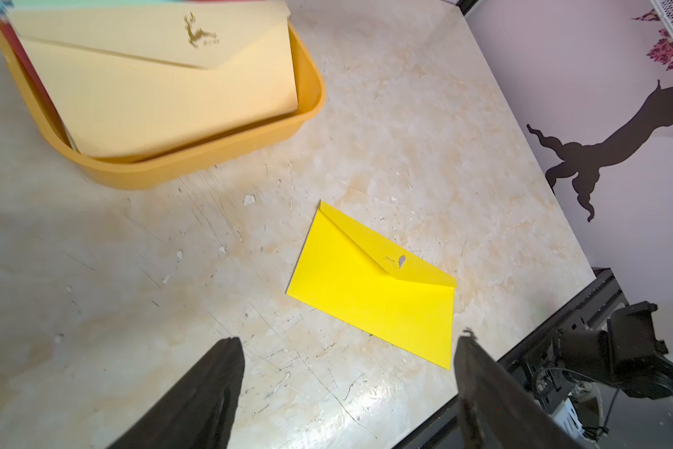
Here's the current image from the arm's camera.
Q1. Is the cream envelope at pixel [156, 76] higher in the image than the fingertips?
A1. yes

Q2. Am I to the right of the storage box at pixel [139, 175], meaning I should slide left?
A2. yes

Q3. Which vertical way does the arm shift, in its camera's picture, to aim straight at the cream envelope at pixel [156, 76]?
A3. up

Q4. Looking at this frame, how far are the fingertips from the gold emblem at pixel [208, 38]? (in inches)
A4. 10.8in

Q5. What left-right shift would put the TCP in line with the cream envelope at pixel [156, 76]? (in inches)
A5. 6.1in to the left

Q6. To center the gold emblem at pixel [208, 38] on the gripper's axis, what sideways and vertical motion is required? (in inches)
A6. 4.8in to the left, then 3.4in up

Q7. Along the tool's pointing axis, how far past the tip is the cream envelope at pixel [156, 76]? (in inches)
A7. 7.7in

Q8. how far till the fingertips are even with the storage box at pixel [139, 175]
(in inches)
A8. 5.6in

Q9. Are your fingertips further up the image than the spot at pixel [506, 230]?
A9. no

